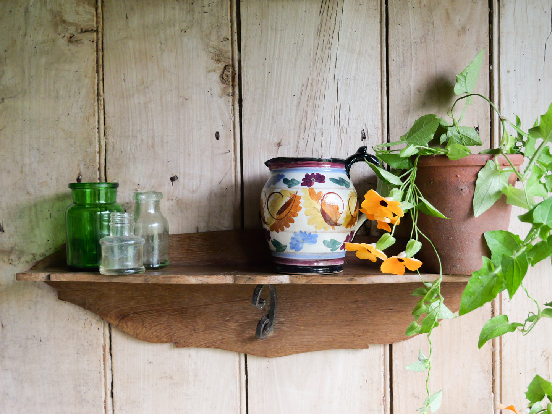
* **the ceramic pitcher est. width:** 14.4 centimeters
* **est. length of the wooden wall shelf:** 63.3 centimeters
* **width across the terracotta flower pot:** 14.1 centimeters
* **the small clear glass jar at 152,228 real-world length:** 10.6 centimeters
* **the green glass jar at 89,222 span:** 11.7 centimeters
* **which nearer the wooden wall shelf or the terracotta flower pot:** the terracotta flower pot
